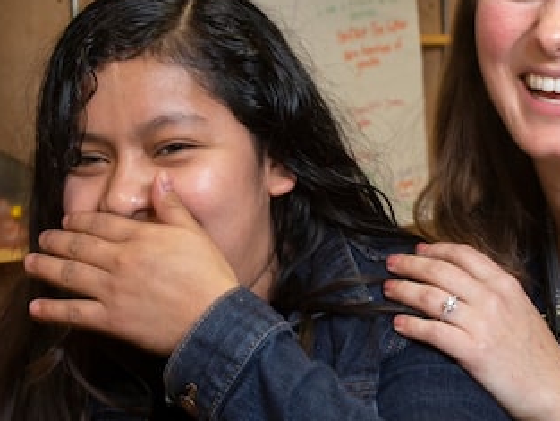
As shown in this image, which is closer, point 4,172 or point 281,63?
point 281,63

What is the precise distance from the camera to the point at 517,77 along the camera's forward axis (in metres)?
1.42

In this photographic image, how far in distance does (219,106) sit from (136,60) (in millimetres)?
78

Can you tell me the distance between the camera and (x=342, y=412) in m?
1.01

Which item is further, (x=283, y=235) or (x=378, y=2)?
(x=378, y=2)

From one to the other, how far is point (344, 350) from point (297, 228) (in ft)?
0.53

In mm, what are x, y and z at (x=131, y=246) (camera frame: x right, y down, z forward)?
(-111, 27, 1080)

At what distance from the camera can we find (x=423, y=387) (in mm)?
1146

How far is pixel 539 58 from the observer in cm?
138

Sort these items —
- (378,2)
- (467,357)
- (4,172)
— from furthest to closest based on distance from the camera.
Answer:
(378,2) → (4,172) → (467,357)

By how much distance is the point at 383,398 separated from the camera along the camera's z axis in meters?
1.15

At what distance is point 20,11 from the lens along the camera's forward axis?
2.38 m

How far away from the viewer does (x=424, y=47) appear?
3132mm

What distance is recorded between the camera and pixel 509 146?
5.17 feet

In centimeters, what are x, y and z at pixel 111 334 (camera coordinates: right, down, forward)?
(-13, 10, 110)

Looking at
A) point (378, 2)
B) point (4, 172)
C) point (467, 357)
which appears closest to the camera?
point (467, 357)

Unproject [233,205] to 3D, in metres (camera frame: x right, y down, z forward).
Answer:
(-0.04, 0.00, 1.20)

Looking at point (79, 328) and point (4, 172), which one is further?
point (4, 172)

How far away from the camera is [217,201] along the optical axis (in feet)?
3.89

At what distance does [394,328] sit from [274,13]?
61.6 inches

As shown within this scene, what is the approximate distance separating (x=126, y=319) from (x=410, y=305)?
26 centimetres

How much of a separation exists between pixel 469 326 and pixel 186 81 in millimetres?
313

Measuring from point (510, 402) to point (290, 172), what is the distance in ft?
0.96
